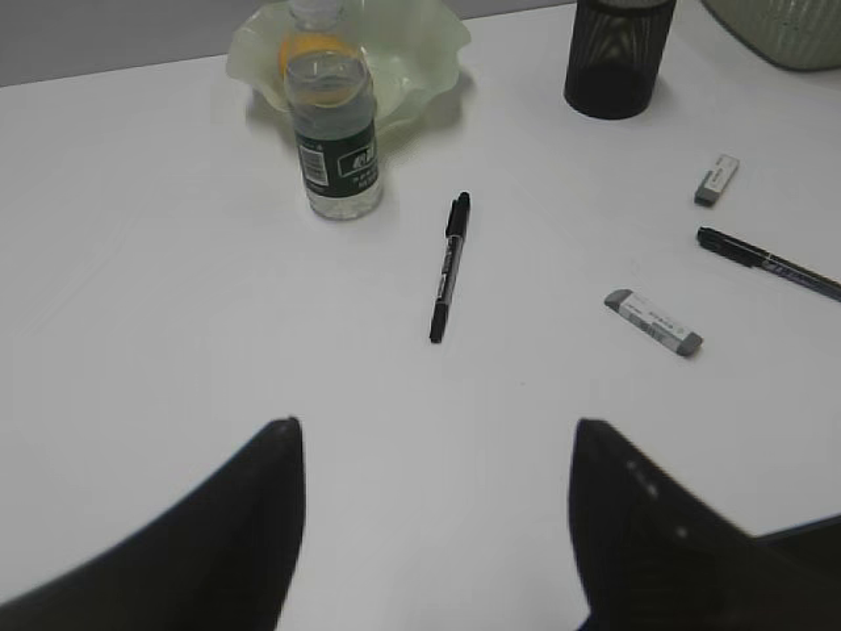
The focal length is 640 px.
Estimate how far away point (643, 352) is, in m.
0.413
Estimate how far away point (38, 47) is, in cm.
62.1
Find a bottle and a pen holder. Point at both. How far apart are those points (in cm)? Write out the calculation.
Bottle: pixel (334, 130), depth ≈ 43.8 cm
Pen holder: pixel (615, 61), depth ≈ 53.5 cm
Offset in the image plane ≈ 23.3 cm
Depth offset = 53.5 − 43.8 = 9.7 cm
Distance = √(offset in the image plane² + depth offset²) = √(23.3² + 9.7²) = 25.2 cm
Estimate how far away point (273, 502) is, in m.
0.100
